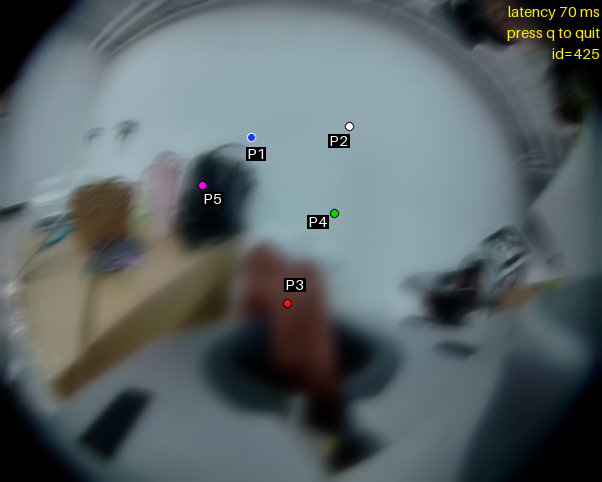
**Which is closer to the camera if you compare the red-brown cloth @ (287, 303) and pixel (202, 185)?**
The red-brown cloth @ (287, 303)

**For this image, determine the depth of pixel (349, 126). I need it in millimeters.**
577mm

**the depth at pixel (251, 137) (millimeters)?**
596mm

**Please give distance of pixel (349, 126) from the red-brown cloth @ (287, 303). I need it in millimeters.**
819mm

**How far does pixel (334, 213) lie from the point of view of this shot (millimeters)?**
700mm

